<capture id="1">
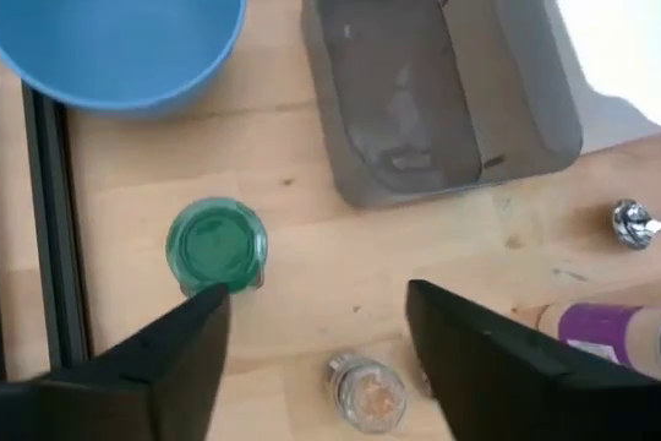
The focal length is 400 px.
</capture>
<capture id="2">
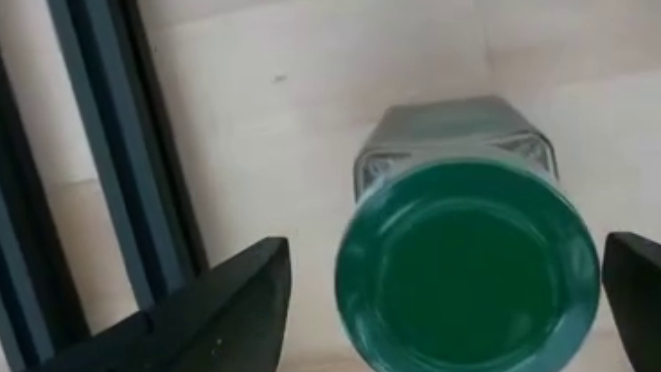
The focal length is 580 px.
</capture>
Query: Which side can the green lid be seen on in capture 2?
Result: right
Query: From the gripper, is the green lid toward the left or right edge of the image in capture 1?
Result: left
